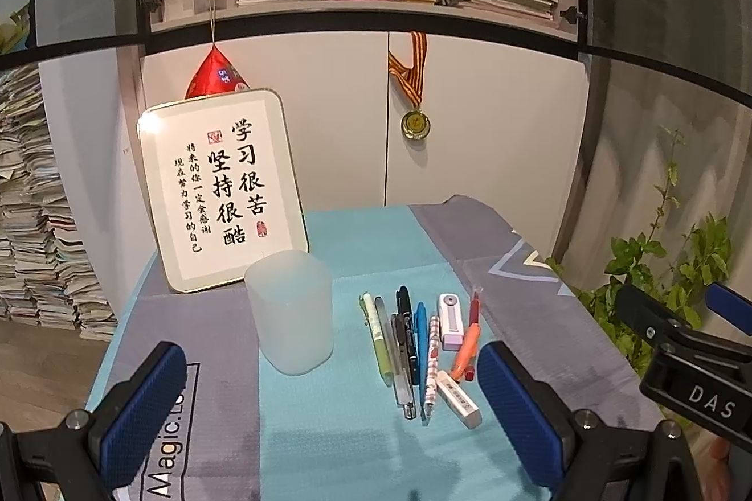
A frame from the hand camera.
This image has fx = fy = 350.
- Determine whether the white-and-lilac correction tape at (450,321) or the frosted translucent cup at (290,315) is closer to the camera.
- The frosted translucent cup.
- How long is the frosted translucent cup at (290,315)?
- About 11.6cm.
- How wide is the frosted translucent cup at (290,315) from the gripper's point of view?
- About 7.1cm.
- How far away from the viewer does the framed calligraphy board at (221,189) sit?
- About 42.0cm.
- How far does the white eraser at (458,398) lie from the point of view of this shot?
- About 27.5cm.
